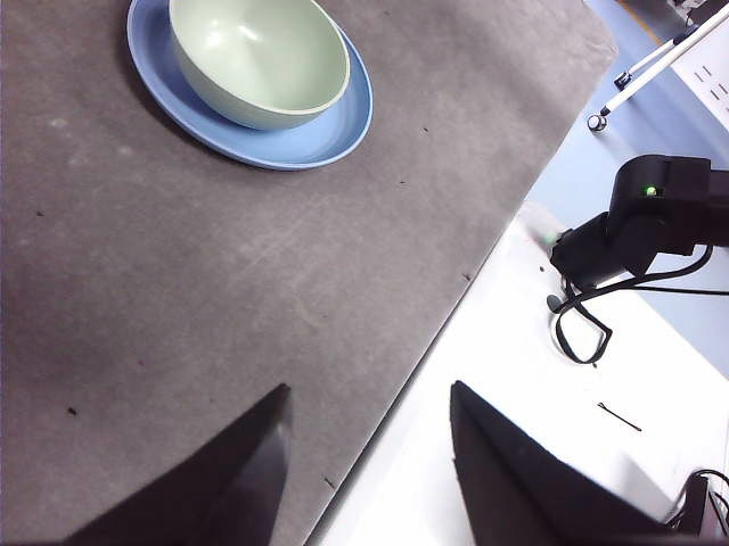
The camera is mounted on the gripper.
The z-distance from the camera to point (619, 262) is 46.3 centimetres.
Measured from the camera, the bowl at pixel (257, 56) is 45.4 centimetres away.
Looking through the camera, point (334, 512) is about 33.2 centimetres away.
Between the plate at pixel (330, 127) and point (125, 90), the more distant from the lens is the plate at pixel (330, 127).
Comparing point (354, 229) with point (371, 84), the nearer to the camera is point (354, 229).
As the crow flies, the plate at pixel (330, 127) to the bowl at pixel (257, 56) is 8.9 centimetres.
